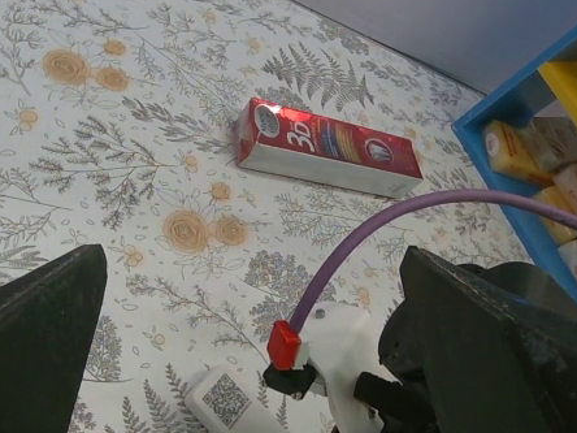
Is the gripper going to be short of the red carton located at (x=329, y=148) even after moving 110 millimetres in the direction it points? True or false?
true
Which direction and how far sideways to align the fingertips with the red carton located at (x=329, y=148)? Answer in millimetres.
68 millimetres to the right
